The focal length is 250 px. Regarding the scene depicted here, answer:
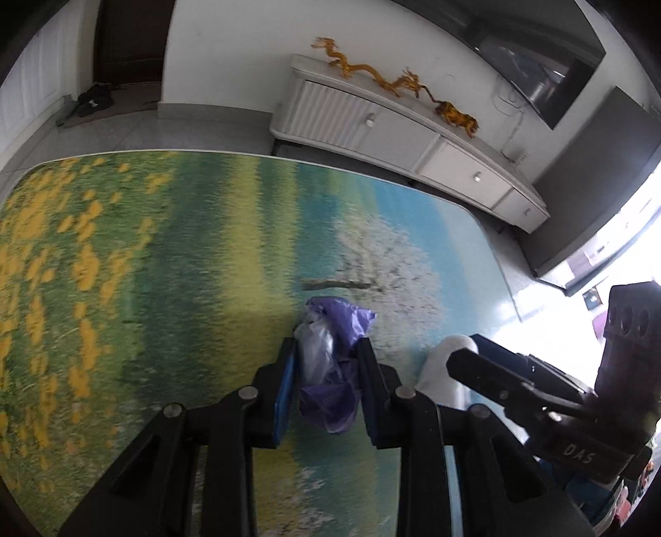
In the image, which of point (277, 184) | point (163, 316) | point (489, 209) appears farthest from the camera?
point (489, 209)

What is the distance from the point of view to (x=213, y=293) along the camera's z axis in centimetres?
13.3

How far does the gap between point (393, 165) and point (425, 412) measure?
3.578ft

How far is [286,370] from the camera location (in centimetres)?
9.3

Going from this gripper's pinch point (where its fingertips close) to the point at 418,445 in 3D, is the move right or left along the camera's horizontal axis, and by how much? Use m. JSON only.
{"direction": "right", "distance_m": 0.025}

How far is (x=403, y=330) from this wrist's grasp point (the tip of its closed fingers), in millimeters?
63

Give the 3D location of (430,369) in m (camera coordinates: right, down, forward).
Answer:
(0.065, 0.057, 0.143)

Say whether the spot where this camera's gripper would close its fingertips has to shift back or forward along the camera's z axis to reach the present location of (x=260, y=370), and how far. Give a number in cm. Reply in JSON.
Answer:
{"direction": "back", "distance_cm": 3.7}

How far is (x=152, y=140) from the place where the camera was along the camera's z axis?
78.4cm

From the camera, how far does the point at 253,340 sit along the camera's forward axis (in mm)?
129

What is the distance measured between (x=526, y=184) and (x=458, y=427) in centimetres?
173.1

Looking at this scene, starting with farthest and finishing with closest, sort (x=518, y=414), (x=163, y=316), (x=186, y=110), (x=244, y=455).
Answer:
(x=186, y=110) > (x=163, y=316) > (x=518, y=414) > (x=244, y=455)

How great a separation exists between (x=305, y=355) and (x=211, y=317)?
58 millimetres

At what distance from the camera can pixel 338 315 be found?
0.12m

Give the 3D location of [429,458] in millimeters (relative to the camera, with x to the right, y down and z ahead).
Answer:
(26, 46, 49)

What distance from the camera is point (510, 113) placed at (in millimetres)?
923

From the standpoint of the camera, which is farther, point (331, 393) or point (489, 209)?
point (489, 209)

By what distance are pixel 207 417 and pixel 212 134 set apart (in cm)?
118.4

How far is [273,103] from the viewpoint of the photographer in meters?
0.95

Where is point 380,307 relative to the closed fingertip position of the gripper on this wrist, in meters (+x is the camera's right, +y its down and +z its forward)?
(0.037, -0.015, 0.039)

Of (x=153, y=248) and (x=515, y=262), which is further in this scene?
(x=515, y=262)

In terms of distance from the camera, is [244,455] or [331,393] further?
[331,393]

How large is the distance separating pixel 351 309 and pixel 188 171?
167mm

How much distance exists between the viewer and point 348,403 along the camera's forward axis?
0.323 feet

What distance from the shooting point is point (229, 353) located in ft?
0.40

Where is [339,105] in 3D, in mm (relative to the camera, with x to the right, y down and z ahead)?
(43, -601, 736)

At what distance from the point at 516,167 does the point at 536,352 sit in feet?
3.78
